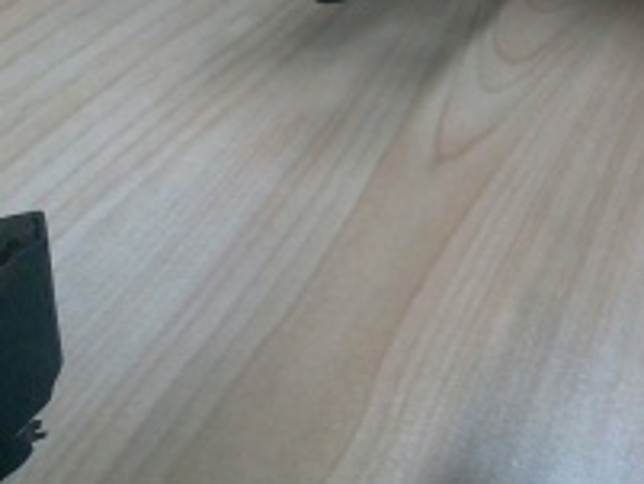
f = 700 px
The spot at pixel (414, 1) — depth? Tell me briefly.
It's 201mm away.
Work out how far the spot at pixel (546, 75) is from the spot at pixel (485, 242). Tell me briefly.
Just about 65mm.
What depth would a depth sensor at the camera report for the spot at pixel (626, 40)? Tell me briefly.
Depth: 205mm.
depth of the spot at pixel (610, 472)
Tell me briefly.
I'd estimate 125mm.
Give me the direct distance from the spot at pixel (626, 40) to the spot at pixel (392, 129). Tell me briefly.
~89mm
